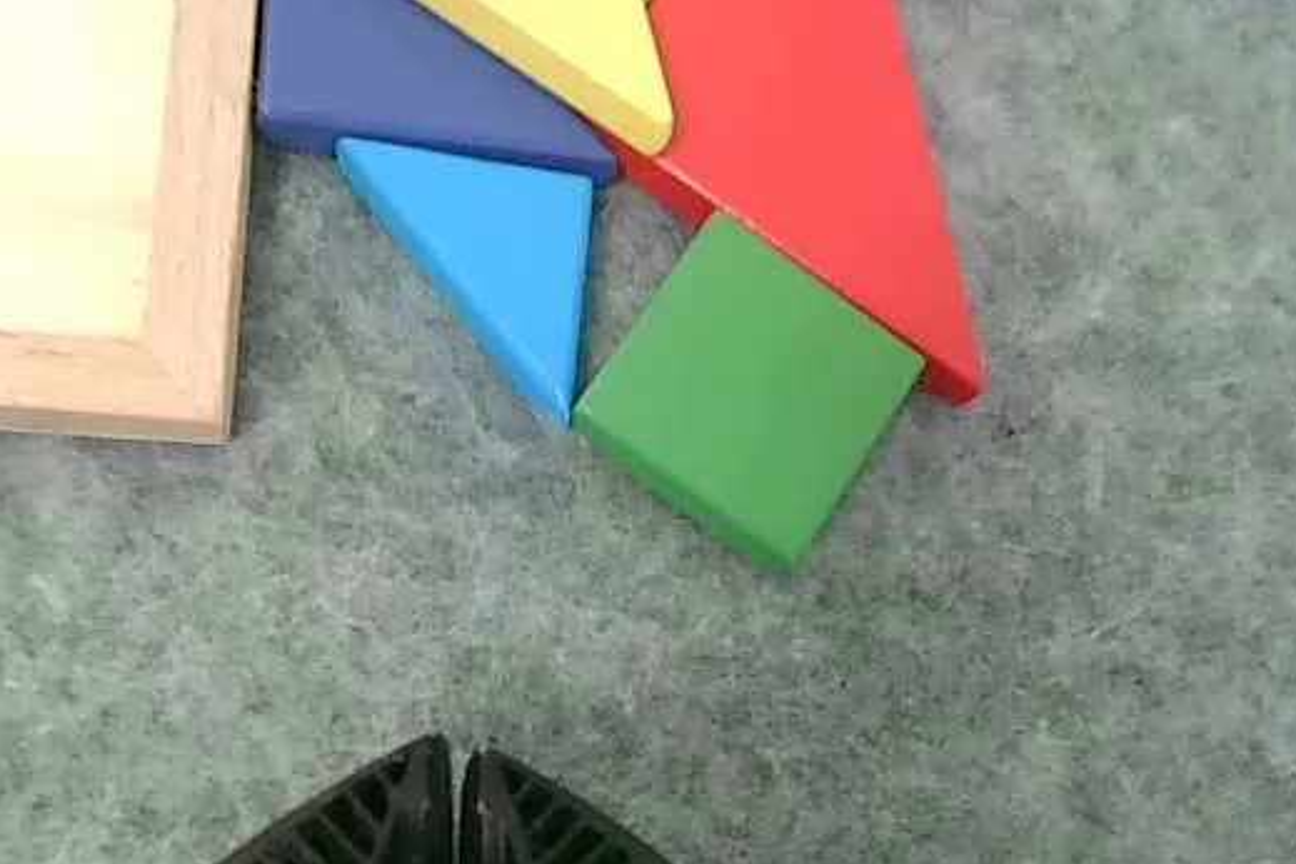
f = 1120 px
[request] What gripper opening do I need for the green square? Tell me briefly.
[reply] The estimated width of the green square is 35 mm.
